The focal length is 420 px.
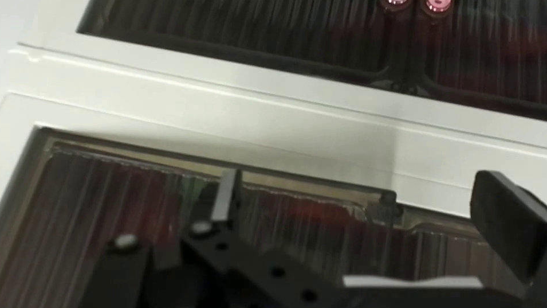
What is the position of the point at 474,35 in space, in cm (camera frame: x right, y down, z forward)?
(12.7, -7.5, 26.1)

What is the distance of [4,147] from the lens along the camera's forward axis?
0.236 m

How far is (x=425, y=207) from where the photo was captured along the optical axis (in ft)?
0.729

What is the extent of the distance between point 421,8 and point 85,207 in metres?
0.234

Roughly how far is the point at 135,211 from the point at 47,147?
6.8 centimetres

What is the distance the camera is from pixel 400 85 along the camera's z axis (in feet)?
0.814

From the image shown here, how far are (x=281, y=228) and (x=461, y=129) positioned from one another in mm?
115

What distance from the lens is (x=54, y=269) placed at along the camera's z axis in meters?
0.218

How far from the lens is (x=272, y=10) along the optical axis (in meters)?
0.269

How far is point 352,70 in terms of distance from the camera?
0.828ft

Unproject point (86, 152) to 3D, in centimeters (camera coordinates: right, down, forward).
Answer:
(-10.5, -0.1, 23.8)

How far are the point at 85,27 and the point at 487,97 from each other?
0.819ft

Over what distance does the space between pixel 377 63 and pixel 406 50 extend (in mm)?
22

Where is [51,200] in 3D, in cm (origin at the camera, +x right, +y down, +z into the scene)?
(-12.0, 2.5, 23.0)

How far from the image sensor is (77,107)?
0.802 ft

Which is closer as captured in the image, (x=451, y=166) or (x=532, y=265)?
(x=532, y=265)

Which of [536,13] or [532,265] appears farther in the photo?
[536,13]

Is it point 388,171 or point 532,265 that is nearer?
point 532,265

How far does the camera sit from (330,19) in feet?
0.874

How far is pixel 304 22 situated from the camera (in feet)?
0.872

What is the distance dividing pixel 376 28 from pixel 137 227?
185 mm
